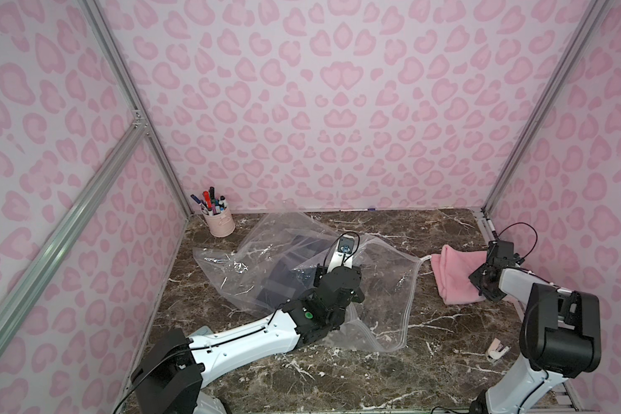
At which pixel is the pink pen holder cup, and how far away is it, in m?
(223, 223), 1.104 m
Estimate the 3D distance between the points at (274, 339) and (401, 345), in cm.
44.3
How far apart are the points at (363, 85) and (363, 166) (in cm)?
28.3
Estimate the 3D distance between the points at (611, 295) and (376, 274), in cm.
59.6
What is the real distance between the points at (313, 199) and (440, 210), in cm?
50.6
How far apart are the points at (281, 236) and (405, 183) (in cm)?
50.3
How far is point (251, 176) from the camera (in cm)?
115.1
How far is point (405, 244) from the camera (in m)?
1.13
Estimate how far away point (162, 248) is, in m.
1.10
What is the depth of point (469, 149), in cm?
107.2
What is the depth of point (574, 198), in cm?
86.0
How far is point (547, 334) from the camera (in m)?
0.50
